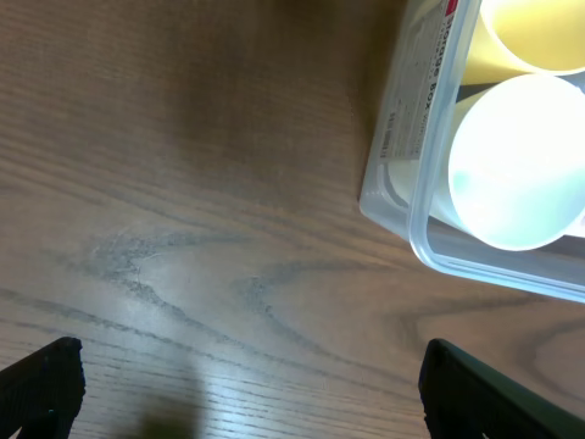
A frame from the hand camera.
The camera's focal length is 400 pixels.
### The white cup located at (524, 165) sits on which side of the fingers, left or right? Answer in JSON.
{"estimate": "right"}

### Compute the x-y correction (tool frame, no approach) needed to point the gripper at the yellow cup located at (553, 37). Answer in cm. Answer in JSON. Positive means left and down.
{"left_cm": -15.2, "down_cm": -7.0}

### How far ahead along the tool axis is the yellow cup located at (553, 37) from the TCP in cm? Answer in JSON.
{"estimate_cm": 14.4}

